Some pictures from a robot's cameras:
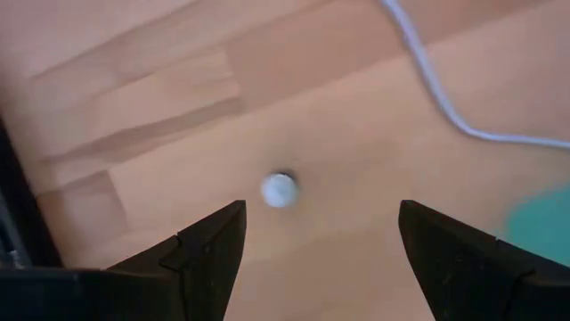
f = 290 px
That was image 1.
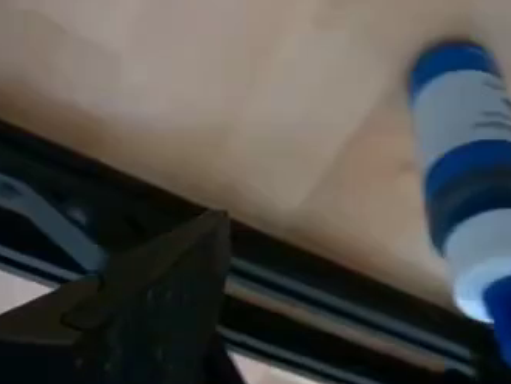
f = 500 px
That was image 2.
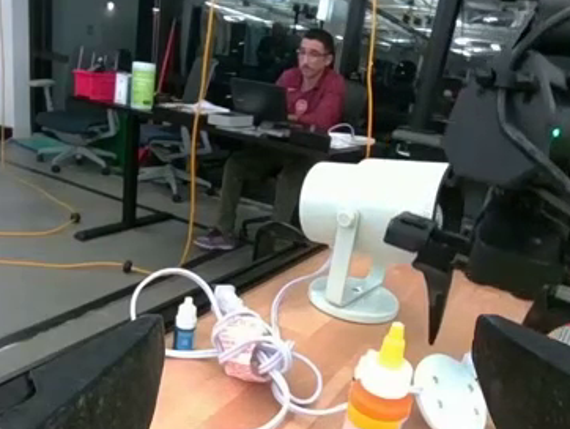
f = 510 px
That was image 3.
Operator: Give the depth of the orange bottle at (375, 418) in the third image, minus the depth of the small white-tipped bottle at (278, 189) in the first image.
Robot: 4.6 inches.
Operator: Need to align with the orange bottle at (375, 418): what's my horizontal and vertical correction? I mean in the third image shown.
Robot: Right: 1.7 inches; down: 5.1 inches.
